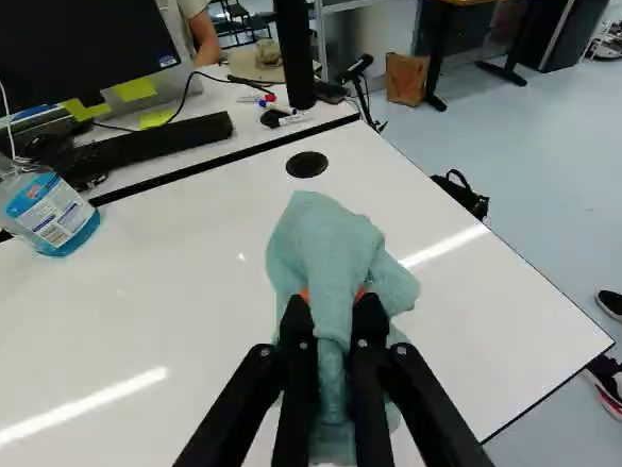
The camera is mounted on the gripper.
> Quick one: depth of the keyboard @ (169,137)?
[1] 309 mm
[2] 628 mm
2
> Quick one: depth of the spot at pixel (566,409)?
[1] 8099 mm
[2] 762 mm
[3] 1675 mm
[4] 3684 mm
2
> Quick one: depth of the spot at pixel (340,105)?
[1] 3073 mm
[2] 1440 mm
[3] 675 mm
3
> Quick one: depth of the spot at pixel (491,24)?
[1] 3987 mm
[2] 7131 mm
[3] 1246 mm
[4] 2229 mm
4
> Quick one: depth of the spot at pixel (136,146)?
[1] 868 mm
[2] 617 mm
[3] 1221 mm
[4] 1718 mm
2
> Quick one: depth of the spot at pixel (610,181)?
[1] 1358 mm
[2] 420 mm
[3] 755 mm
1
